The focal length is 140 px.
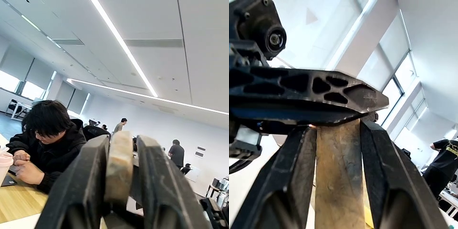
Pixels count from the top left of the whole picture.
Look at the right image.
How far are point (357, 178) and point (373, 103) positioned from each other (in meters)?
0.047

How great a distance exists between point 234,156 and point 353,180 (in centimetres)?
7.7

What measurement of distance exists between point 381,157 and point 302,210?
0.043 m

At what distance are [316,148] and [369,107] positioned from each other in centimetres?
4.0

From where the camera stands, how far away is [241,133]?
8.8cm

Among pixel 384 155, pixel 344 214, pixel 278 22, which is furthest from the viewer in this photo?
pixel 278 22

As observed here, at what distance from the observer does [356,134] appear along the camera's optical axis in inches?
3.53

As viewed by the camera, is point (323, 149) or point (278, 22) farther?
point (278, 22)

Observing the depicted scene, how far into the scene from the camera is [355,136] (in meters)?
0.089

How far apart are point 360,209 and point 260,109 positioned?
8.1 cm

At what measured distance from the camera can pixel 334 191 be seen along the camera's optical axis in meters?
0.085

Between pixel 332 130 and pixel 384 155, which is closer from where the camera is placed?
pixel 384 155

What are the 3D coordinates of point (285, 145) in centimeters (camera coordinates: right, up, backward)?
(-2.7, -1.4, -6.5)

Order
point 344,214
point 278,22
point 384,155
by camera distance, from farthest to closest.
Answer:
point 278,22 > point 344,214 > point 384,155

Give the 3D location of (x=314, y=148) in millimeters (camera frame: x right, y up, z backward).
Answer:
(-17, -20, -82)

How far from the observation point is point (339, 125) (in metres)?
0.087

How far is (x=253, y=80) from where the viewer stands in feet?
0.242

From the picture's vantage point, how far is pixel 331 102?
3.18 inches

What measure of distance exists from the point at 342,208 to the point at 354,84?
7.4 cm

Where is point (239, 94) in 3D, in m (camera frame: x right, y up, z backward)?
(-0.054, 0.010, -0.072)

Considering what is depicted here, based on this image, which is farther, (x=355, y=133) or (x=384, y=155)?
(x=355, y=133)

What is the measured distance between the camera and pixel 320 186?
8.6 centimetres

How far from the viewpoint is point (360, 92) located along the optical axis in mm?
89
